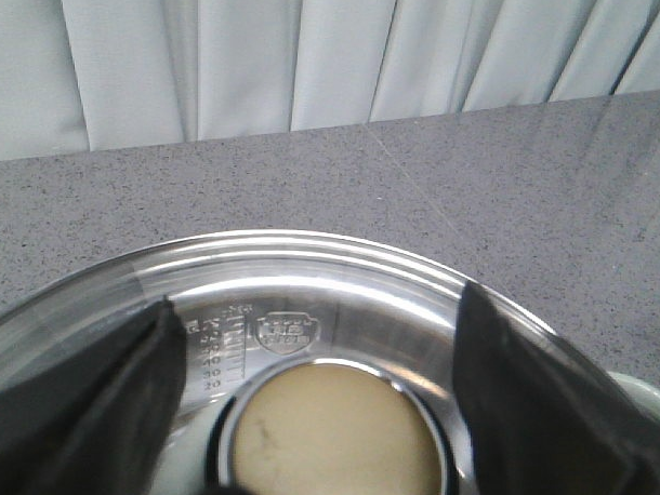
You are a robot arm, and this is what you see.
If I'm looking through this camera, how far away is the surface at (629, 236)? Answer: 48.3 cm
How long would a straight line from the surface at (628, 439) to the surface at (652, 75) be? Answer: 82.1 cm
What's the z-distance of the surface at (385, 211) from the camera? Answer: 46.5 cm
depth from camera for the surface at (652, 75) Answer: 72.9 cm
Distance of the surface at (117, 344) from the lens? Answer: 9.0 cm
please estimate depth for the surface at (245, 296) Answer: 21.2 cm
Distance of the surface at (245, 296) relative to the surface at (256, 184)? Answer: 27.0 cm
